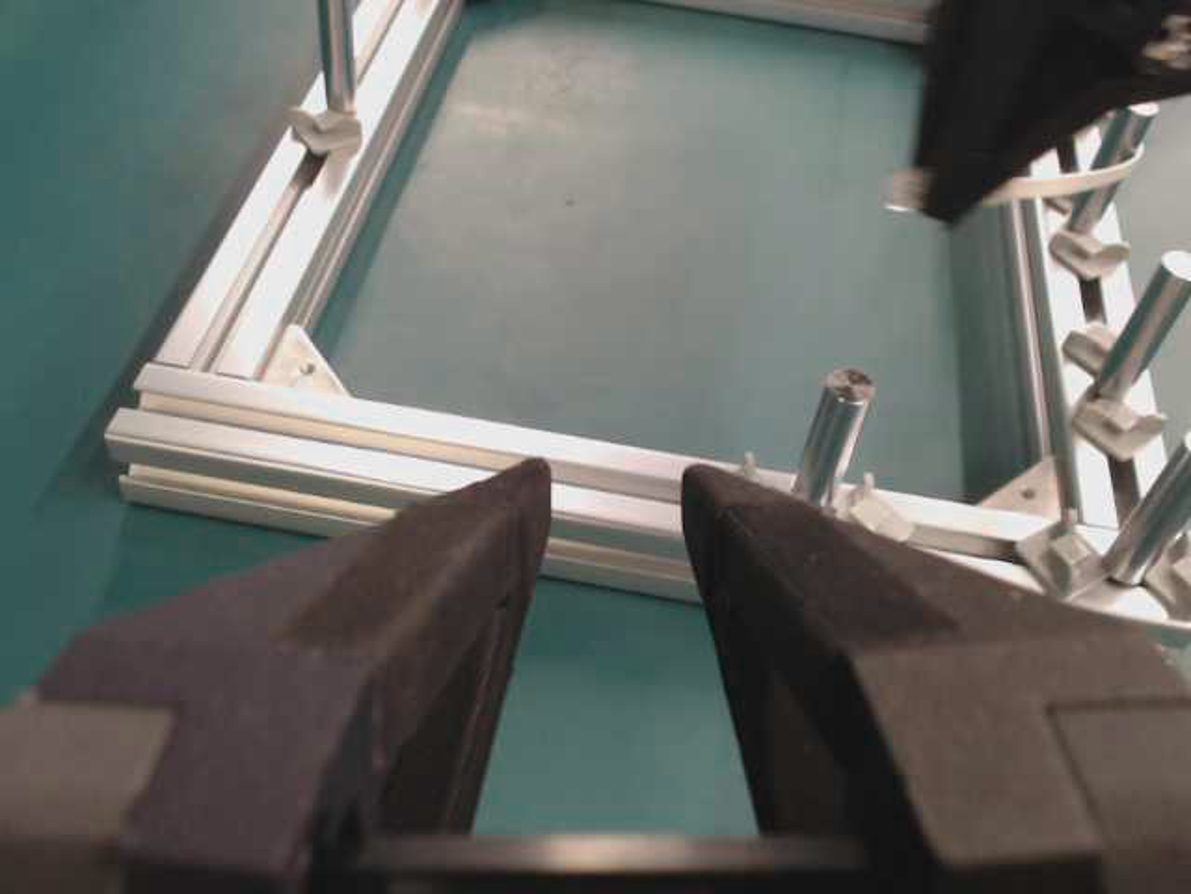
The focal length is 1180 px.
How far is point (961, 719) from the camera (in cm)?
7.1
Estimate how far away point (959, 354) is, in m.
0.419
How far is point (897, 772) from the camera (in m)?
0.068
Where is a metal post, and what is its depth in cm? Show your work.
Location: (849, 390)
Opposite edges: (811, 428), (855, 444)
Span in pixels = sqrt((855 - 811)**2 + (444 - 428)**2) = 47 px
Physical span ~ 1.2 cm
Depth = focal length * physical span / span in pixels = 1180 * 1.2 / 47 = 30.1 cm
